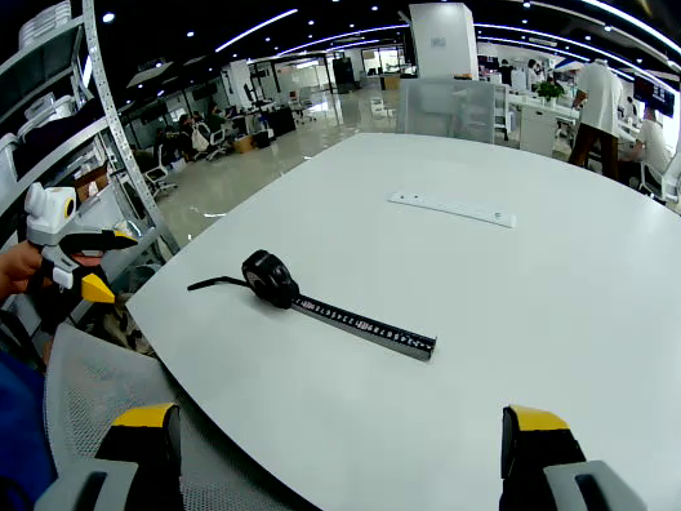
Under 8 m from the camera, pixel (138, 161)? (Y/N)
Y
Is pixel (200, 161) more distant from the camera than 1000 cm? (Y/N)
N
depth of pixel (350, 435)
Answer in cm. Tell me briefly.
Pixel (350, 435) appears at a camera distance of 25.8 cm.
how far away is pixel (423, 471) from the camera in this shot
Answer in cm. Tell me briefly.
Pixel (423, 471) is at a depth of 20.9 cm.
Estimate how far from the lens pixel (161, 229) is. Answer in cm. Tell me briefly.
Seen from the camera, pixel (161, 229) lies at a depth of 100.5 cm.
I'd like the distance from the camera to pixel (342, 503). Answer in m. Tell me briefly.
Pixel (342, 503) lies at roughly 0.194 m from the camera.
